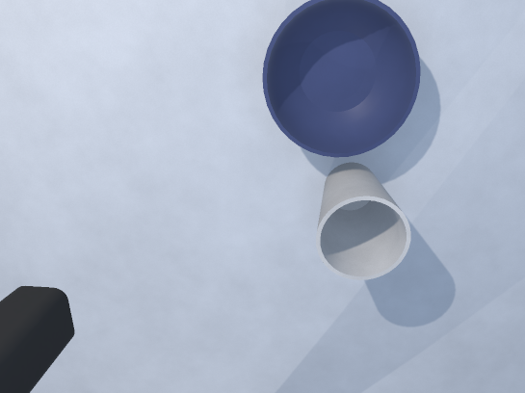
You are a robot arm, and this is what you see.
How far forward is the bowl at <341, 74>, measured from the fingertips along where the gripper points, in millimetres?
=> 321 mm.
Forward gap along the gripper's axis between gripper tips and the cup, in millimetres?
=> Around 298 mm to go.
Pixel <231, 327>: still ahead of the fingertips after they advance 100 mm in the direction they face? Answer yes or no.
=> Yes
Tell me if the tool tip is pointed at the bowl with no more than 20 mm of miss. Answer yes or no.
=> Yes
